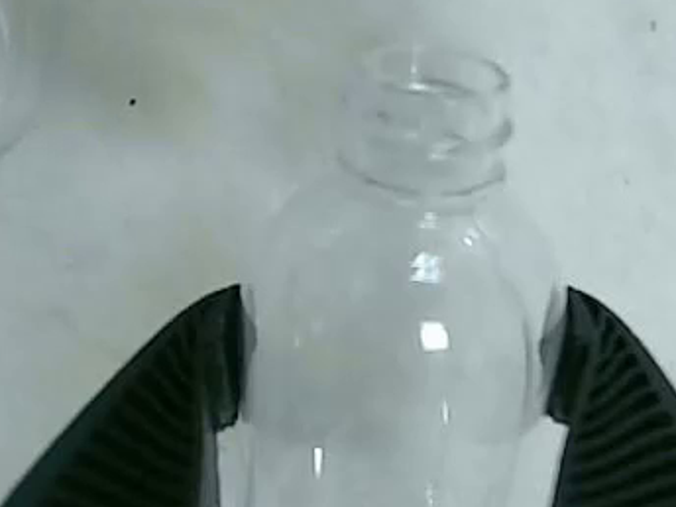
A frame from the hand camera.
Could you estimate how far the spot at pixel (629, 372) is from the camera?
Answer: About 4.5 inches.
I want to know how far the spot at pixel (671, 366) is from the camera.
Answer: About 6.5 inches.
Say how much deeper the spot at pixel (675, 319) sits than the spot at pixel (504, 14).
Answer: About 0.9 inches.
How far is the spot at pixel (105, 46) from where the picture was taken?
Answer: About 6.0 inches.
